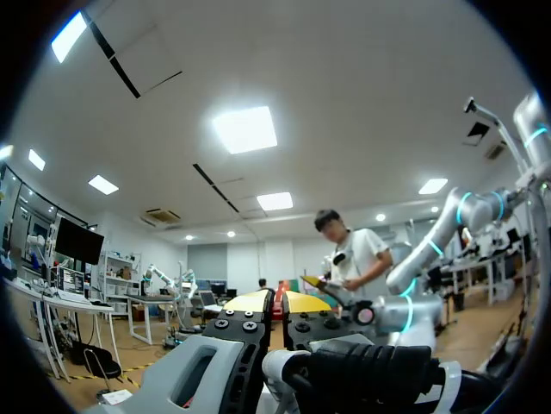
**Question:** If you measured from the camera, would the spot at [399, 246] or the spot at [128, 223] be closer?
**Answer:** The spot at [399, 246] is nearer the lens.

**Question:** Tell me how far into the scene the spot at [190, 323] sits, measured from the camera. Give it in cm.
**Answer:** It's 229 cm away.

**Question:** Please compare the spot at [276, 246] and the spot at [330, 185] and say which is nearer to the camera.
**Answer:** I'd say the spot at [330, 185].

**Question:** How far apart, point to point, are the spot at [330, 185] and the spot at [338, 90] in cm?
**Answer:** That's roughly 187 cm.

**Question:** Distance of the spot at [304, 247] from camera < 200 cm? Answer yes or no.
**Answer:** No

**Question:** distance from camera to the spot at [338, 90] in cm?
**Answer:** It's about 141 cm away.

